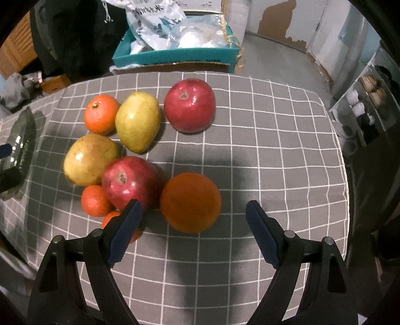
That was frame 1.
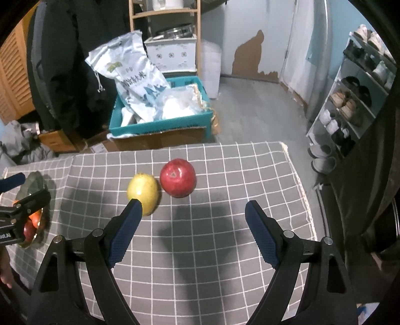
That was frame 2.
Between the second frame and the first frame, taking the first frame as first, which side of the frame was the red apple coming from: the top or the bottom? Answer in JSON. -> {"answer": "the top"}
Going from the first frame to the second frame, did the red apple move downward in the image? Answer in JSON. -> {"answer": "yes"}
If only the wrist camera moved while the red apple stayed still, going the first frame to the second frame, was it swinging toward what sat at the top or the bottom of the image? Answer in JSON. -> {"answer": "the top"}
